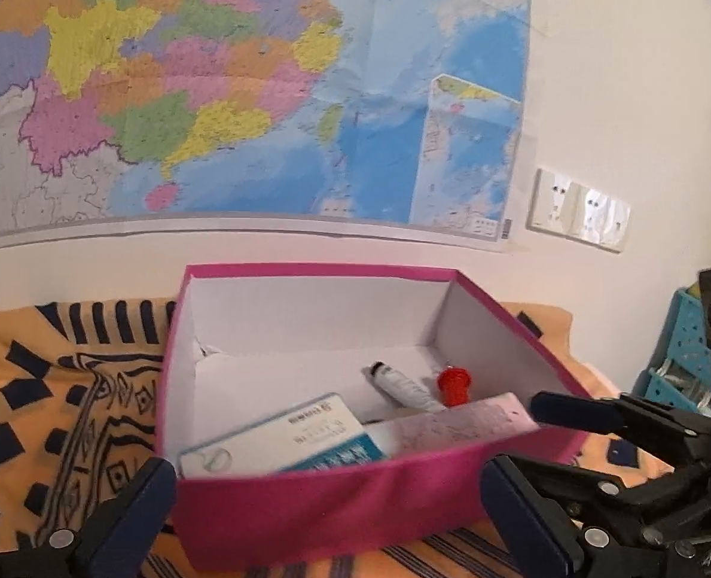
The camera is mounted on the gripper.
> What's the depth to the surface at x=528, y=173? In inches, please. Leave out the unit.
17.3
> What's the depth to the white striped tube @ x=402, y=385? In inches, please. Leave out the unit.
13.3
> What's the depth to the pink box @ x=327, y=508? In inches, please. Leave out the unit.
6.2
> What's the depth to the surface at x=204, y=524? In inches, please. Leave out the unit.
5.5
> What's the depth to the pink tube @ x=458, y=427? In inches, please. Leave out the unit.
10.1
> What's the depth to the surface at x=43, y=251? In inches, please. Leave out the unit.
12.3
